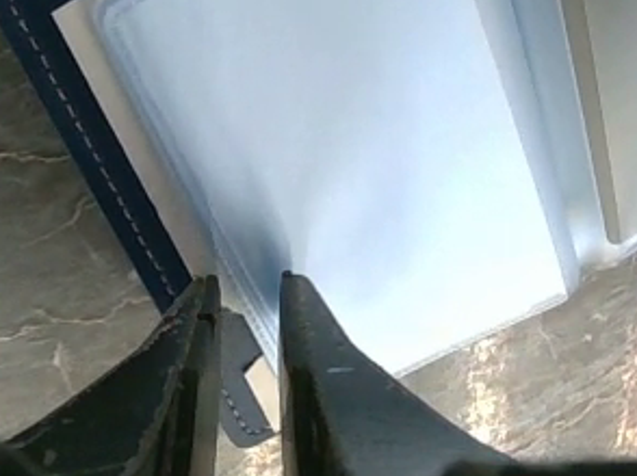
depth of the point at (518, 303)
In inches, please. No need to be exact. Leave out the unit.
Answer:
7
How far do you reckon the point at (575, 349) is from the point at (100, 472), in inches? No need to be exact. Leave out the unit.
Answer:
6
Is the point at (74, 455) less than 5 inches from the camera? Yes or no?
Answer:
Yes.
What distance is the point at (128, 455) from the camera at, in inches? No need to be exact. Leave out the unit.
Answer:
3
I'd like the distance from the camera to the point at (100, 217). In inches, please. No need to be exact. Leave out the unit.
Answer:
6
